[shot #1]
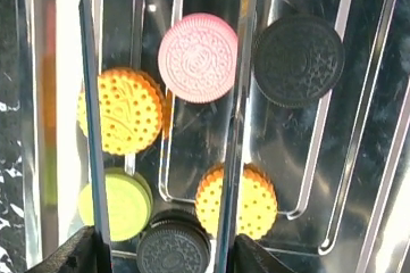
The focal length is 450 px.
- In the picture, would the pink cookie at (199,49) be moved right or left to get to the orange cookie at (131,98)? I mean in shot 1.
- left
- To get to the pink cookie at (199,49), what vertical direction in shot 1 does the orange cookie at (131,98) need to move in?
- up
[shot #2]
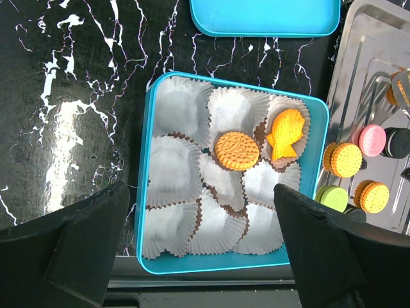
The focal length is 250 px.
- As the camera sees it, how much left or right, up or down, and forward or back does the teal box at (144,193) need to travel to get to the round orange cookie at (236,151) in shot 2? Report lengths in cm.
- 8.5cm right, 3.7cm up, 5.1cm forward
